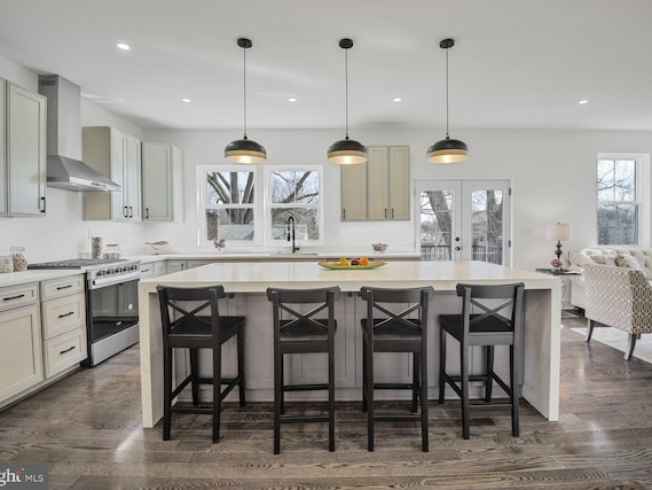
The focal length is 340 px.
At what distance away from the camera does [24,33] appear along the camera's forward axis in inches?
109

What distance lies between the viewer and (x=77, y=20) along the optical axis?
2.59 metres

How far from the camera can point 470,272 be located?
2.37 metres

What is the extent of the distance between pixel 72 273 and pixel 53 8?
6.59ft

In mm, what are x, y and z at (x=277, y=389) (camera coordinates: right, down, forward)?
(-266, 804, 1921)

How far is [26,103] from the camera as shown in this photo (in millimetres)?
2940

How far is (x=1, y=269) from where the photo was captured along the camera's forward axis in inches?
115

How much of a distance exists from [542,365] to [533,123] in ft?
13.2

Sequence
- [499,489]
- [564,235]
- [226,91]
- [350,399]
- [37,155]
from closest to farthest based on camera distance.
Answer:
[499,489] < [350,399] < [37,155] < [226,91] < [564,235]

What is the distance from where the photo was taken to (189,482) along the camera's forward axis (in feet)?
5.70

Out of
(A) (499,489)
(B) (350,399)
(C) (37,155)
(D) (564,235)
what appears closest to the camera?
(A) (499,489)

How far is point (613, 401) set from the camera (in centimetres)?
243

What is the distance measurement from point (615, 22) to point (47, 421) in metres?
4.97

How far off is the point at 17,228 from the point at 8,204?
54cm

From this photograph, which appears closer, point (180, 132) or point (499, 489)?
point (499, 489)

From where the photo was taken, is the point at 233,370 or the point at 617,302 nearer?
the point at 233,370

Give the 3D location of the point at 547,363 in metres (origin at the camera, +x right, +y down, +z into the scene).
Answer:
(1.44, 0.77, 2.20)

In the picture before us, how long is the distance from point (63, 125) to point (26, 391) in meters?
2.49

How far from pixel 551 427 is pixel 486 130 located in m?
4.36

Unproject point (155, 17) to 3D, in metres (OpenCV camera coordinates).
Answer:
(-1.24, -1.65, 2.54)

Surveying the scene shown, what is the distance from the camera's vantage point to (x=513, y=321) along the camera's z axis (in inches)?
78.0

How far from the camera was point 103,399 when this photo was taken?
2.64 m

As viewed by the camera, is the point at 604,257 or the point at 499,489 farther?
the point at 604,257
